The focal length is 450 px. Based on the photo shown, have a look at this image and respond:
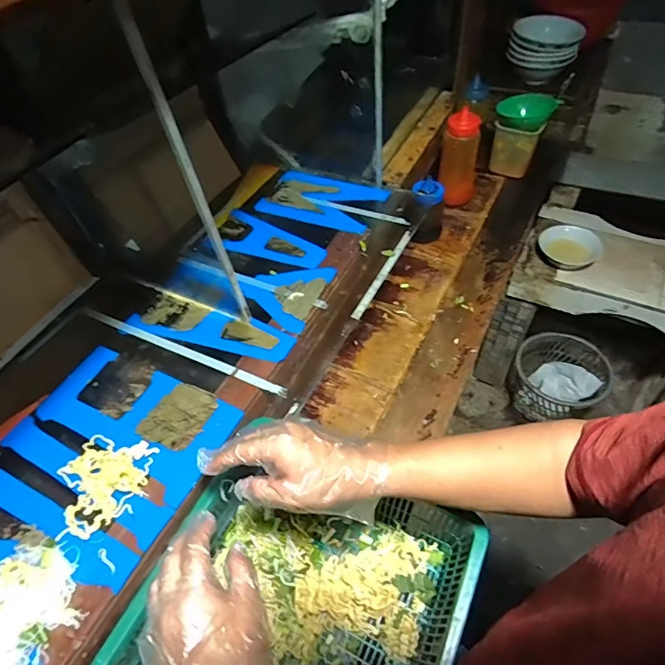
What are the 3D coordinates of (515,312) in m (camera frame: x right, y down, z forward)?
(0.551, -0.059, 1.371)

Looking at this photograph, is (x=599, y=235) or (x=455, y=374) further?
(x=599, y=235)

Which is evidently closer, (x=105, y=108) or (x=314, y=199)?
(x=105, y=108)

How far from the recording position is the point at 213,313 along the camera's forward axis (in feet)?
2.19

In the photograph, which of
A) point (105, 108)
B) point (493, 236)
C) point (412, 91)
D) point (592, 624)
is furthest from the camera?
point (412, 91)

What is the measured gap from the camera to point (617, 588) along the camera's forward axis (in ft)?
0.78

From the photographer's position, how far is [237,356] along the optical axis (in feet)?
2.01

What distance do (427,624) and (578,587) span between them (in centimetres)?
30.0

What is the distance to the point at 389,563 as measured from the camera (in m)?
0.55

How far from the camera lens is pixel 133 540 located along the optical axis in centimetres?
47.1

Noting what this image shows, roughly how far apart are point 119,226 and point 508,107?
2.622ft

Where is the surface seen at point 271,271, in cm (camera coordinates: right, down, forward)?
(-9.4, -9.4, 70.2)

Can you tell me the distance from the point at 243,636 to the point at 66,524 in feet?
0.85

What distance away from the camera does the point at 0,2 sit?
0.23 meters

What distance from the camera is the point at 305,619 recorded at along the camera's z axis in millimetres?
516

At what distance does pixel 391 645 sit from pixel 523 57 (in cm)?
123.1

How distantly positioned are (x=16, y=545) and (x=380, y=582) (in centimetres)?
39.6

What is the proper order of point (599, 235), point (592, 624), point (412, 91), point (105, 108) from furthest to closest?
1. point (599, 235)
2. point (412, 91)
3. point (105, 108)
4. point (592, 624)

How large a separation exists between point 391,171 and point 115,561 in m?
0.74

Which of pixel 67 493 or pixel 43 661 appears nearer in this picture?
pixel 43 661

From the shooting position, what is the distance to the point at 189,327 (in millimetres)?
659

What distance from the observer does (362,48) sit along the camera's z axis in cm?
66.0

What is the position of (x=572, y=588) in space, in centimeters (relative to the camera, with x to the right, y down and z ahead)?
(15.1, 16.1, 28.6)
